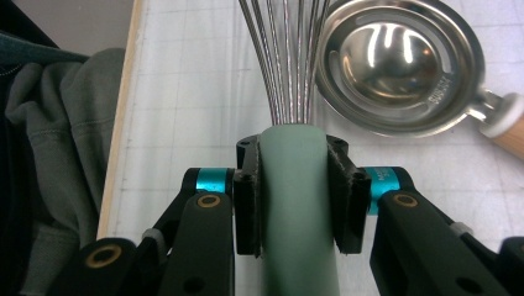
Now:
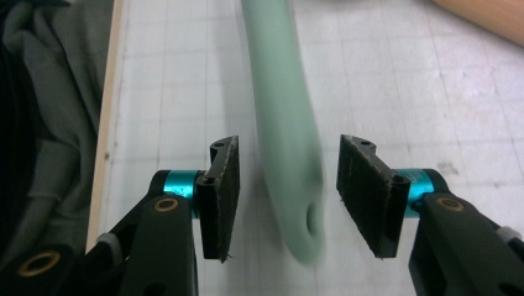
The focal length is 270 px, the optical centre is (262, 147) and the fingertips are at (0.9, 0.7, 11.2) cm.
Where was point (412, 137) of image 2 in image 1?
out of view
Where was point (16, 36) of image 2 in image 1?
[19, 108]
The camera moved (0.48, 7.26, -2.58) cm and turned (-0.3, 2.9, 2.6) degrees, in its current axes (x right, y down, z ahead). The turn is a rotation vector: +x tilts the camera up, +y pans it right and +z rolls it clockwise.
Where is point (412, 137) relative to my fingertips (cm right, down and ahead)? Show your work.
Same point in image 1: out of view, so can't triangulate
Depth by eye ≈ 12.6 cm
Right of the camera = (x − centre x) × depth / focal length = (412 − 262) × 12.6 / 270 = 7.0 cm
Down from the camera = (y − centre y) × depth / focal length = (137 − 147) × 12.6 / 270 = -0.5 cm
Offset = (right, down, depth) − fingertips = (7.0, -0.5, 12.6) − (0.9, 0.7, 11.2) = (6.1, -1.2, 1.4) cm
Between the fingers? no
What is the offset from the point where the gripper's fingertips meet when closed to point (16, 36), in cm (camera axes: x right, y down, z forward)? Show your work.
Same point in image 1: (19, 108)
Lens distortion: small
Corrected for the turn = (19, 108) rotated by (0.3, -2.9, -2.6) degrees = (-9, 117)
Shift in y = 117 − 36 = 81 px
Pixels from centre = 117 − 147 = -30 px
Depth = (focal length × move down − pixels from centre × move ahead) / shift = (270 × 7.26 − (-30) × (-2.58)) / 81 = (1960.2 − 77.4) / 81 = 1882.8 / 81 = 23.2 cm
Right of the camera ≈ -21.3 cm
Down from the camera ≈ -9.6 cm
Offset = (right, down, depth) − fingertips = (-21.3, -9.6, 23.2) − (0.9, 0.7, 11.2) = (-22.2, -10.3, 12.0) cm
Between the fingers? no
